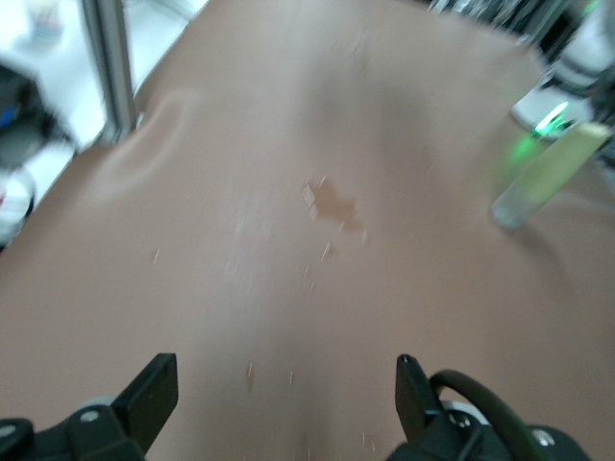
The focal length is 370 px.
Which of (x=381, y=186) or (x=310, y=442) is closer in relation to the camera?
(x=310, y=442)

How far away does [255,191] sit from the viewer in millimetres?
653

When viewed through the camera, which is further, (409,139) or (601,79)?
(601,79)

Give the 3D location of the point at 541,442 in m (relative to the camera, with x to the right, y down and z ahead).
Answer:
(0.058, 0.052, 0.093)

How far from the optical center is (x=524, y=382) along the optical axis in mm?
561

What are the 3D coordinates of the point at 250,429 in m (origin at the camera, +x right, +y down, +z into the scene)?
(-0.070, 0.227, 0.430)

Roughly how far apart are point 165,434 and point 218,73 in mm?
728

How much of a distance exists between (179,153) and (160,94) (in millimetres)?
173

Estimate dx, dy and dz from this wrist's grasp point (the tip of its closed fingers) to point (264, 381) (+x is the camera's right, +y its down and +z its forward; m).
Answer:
(-0.047, 0.123, 0.302)

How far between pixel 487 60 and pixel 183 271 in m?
1.305

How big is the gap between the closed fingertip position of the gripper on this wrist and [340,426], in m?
0.346

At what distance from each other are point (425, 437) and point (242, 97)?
2.660 ft

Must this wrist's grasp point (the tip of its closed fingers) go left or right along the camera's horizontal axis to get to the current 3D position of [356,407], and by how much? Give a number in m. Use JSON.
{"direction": "right", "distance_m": 0.070}

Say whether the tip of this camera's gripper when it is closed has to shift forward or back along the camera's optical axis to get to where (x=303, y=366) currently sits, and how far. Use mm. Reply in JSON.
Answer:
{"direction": "forward", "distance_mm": 327}

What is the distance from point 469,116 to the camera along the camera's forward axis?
1.022m

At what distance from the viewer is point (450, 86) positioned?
1.102 metres

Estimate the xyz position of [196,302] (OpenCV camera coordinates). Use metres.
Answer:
(-0.155, 0.092, 0.506)

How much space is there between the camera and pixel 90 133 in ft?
2.069

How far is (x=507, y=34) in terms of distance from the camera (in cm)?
153.6

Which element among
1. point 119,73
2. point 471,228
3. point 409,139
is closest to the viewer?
point 119,73

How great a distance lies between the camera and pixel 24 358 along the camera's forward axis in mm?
414

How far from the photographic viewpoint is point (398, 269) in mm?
631

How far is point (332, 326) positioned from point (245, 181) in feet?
0.976

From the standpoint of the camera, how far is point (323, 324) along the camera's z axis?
21.07 inches

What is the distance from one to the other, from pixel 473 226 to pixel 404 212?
0.152 meters

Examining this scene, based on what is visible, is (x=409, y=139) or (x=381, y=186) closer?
(x=381, y=186)

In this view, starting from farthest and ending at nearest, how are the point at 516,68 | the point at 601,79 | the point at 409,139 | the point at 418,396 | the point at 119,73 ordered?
1. the point at 516,68
2. the point at 601,79
3. the point at 409,139
4. the point at 119,73
5. the point at 418,396
